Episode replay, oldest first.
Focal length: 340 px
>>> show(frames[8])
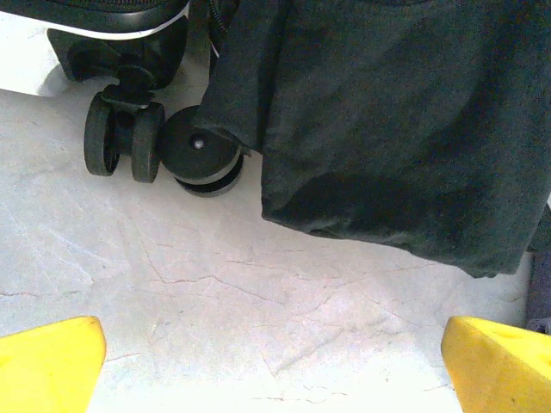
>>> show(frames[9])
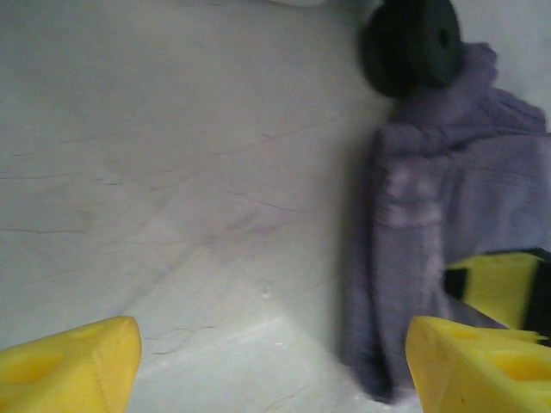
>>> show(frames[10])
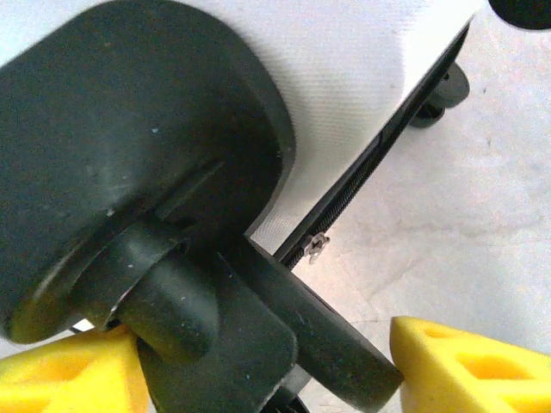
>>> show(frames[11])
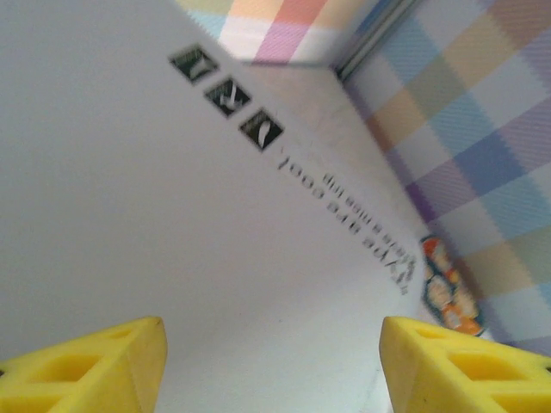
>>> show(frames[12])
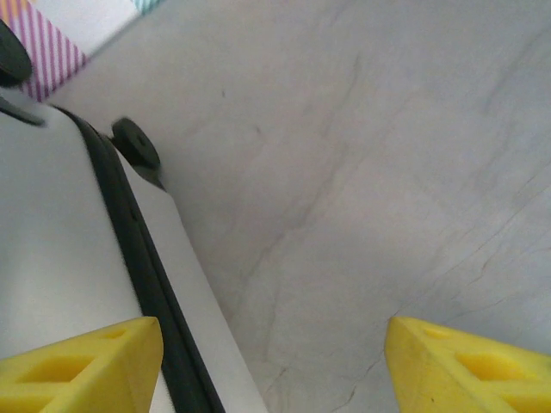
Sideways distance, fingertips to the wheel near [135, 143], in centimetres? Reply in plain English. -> Maybe 12.4 centimetres to the left.
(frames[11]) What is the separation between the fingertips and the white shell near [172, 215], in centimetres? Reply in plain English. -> approx 9.1 centimetres
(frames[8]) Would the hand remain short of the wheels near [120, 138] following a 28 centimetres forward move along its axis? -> no
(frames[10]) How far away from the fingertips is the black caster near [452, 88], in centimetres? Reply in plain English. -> The gap is 29.0 centimetres.
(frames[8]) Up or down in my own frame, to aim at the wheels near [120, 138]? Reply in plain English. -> Direction: up.
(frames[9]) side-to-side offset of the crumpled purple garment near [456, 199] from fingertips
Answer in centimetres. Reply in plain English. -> 14.6 centimetres to the right to line up with the crumpled purple garment near [456, 199].
